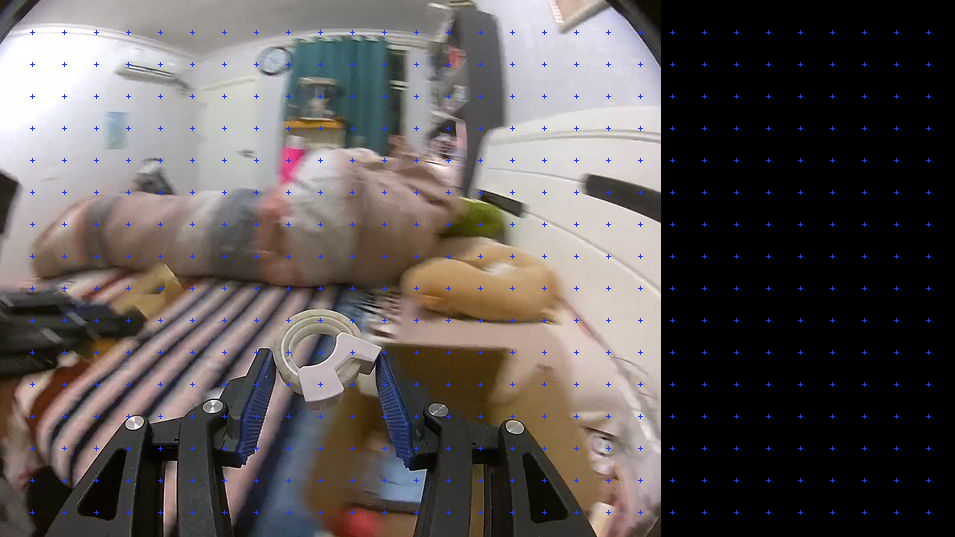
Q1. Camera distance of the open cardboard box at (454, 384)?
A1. 0.7 ft

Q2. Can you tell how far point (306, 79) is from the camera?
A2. 7.8 ft

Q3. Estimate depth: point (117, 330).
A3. 0.4 ft

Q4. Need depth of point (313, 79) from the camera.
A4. 7.8 ft

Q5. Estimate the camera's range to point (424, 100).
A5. 8.1 ft

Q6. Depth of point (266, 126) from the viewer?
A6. 9.6 ft

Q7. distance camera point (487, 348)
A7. 0.7 ft

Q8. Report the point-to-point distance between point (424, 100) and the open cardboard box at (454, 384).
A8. 10.3 ft

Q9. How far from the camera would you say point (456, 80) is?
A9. 4.2 ft

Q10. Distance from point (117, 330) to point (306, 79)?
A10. 10.0 ft

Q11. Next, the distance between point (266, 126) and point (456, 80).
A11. 7.6 ft

